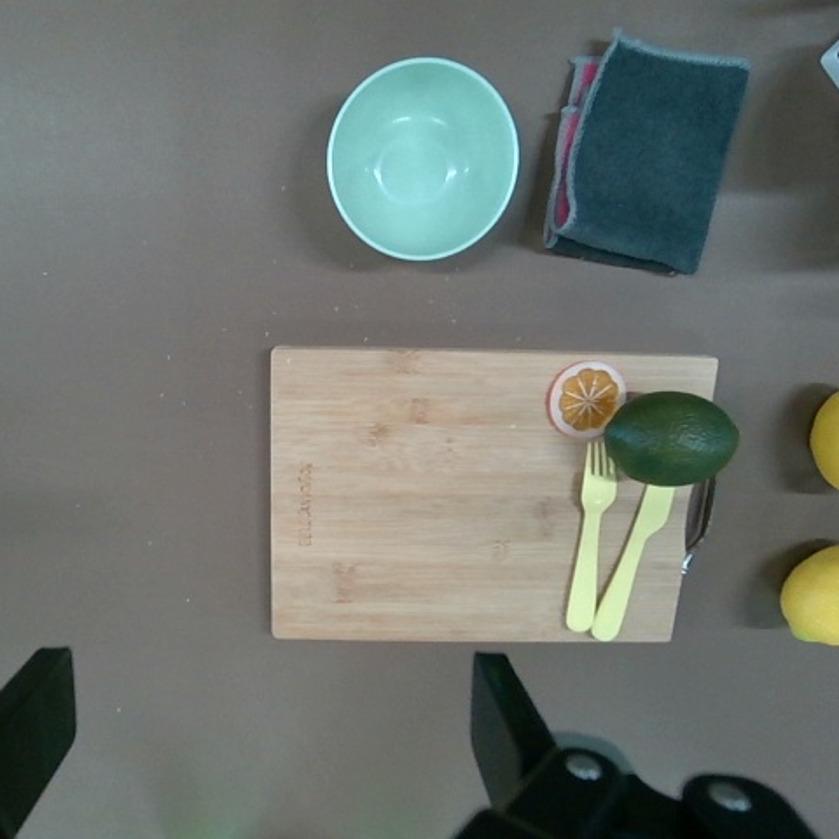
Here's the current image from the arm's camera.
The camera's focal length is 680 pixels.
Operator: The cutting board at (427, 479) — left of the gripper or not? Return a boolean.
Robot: false
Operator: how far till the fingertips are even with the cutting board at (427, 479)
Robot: The approach depth from the fingertips to the cutting board at (427, 479) is about 13.9 in.
